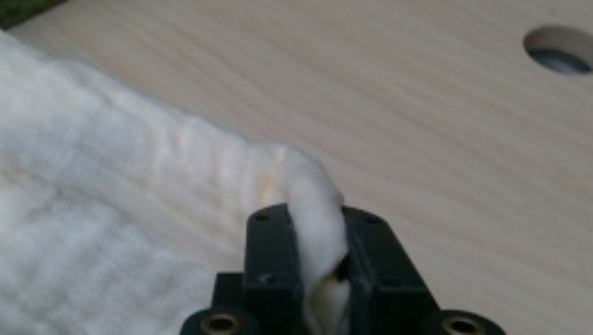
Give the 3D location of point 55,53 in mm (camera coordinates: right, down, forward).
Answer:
(-159, -75, 323)

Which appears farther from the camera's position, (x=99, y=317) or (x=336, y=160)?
(x=336, y=160)

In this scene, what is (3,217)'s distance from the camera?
87 millimetres

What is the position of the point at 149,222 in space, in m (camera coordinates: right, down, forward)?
(-0.029, 0.011, 0.095)

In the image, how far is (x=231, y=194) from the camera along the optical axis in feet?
0.335

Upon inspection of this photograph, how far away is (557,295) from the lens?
21.6 cm

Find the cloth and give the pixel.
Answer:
[12,235]

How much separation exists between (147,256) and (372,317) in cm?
4.4

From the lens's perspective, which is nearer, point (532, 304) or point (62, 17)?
point (532, 304)

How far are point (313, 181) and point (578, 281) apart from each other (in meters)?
0.175

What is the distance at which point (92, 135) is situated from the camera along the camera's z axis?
0.092 m

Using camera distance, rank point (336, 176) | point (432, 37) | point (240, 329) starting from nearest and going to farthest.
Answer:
point (240, 329) < point (336, 176) < point (432, 37)

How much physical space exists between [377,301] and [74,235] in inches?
2.23

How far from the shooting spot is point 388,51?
323 millimetres

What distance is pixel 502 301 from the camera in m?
0.213

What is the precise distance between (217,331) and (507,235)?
7.91 inches

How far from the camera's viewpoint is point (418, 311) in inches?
2.82

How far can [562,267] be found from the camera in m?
0.224
